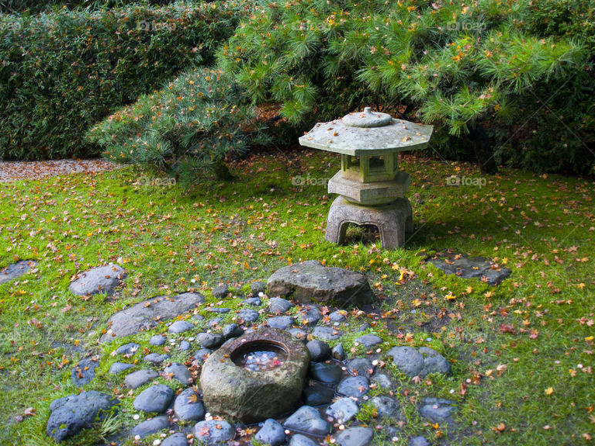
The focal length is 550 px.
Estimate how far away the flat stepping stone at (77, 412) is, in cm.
299.2
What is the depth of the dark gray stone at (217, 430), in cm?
288.1
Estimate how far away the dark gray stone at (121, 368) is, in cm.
341.4
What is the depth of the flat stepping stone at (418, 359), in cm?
330.1
